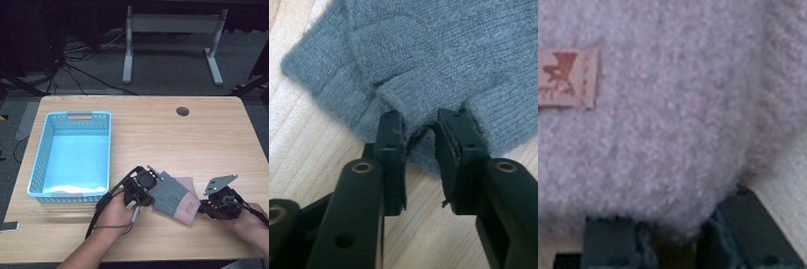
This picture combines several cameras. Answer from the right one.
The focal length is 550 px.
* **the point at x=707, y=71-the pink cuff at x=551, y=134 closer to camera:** The pink cuff at x=551, y=134
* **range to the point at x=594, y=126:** 8 cm
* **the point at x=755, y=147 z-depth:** 12 cm
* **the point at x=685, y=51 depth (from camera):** 10 cm
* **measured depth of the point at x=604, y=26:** 10 cm
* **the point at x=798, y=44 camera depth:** 12 cm
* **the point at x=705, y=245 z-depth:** 8 cm
